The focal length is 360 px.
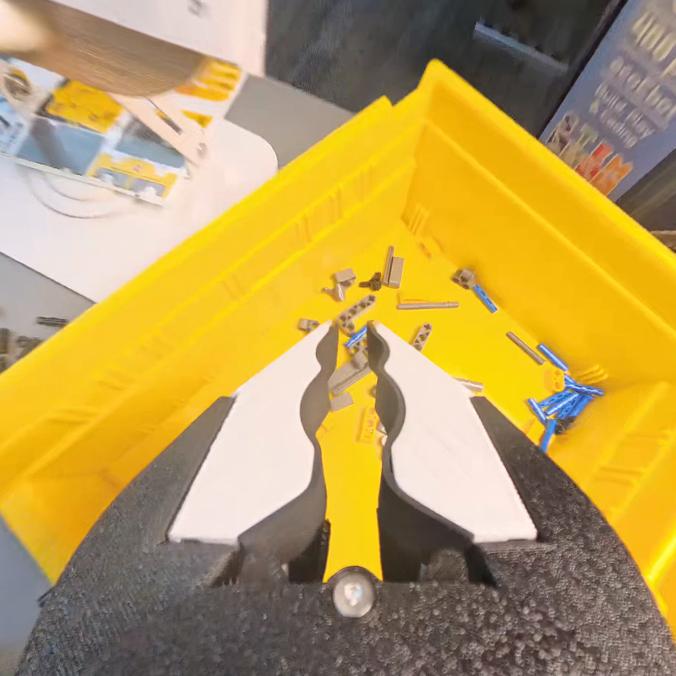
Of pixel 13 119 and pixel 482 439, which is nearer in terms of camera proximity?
pixel 482 439

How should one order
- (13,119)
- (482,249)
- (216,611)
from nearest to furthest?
(216,611)
(482,249)
(13,119)

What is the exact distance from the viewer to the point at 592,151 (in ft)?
0.643

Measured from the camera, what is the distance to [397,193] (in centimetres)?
24.2

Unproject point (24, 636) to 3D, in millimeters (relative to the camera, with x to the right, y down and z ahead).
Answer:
(-170, 163, 197)

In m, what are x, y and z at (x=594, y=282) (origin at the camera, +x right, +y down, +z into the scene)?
(0.135, -0.028, 0.185)

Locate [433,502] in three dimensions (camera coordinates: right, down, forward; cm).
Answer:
(1.8, 3.1, 6.6)

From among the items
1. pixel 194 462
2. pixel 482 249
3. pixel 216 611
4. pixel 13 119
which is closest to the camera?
pixel 216 611

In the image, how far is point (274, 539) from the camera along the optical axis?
6.4 centimetres

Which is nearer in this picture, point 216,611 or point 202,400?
point 216,611

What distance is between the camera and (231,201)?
10.86 inches

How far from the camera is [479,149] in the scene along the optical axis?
0.628 feet

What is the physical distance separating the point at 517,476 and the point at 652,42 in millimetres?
195

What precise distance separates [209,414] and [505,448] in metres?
0.070

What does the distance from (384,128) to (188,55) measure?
107 millimetres

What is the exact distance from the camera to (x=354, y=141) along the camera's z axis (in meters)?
0.178

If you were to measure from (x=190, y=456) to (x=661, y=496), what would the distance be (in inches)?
6.91

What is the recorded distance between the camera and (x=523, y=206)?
0.191m

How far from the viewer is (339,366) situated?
23.8 centimetres

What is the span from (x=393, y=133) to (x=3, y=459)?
0.236 meters

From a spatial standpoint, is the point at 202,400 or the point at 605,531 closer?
the point at 605,531

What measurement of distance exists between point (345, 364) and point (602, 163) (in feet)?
0.596

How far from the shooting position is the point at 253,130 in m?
0.300
